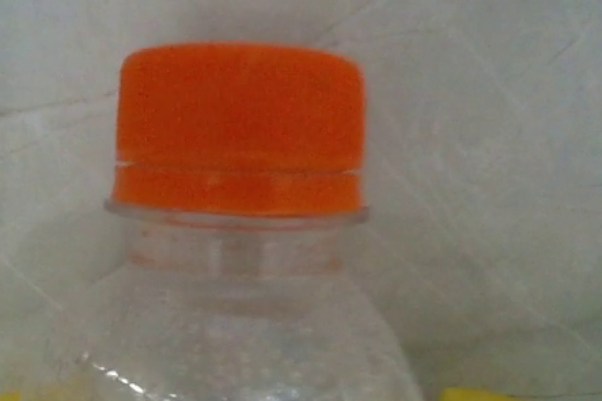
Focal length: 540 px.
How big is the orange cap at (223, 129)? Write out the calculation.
True span ≈ 3.5 cm
Endpoints: (117, 127), (363, 132)
Span in the image = √((363 − 117)² + (132 − 127)²) = 246 px
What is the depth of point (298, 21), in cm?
8.2
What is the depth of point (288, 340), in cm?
7.7
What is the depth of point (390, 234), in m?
0.090
